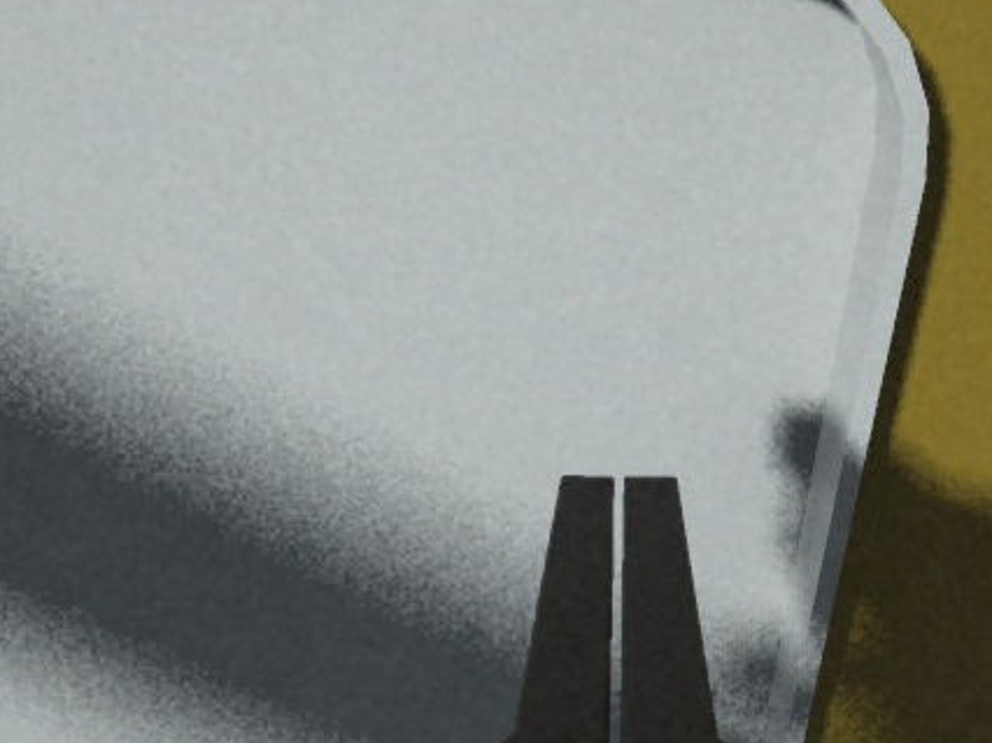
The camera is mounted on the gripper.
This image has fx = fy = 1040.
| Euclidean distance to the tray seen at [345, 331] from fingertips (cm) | 9.8 |
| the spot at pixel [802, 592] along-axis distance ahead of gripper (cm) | 6.9 |
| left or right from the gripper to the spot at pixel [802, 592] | right |
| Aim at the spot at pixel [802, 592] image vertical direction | down |
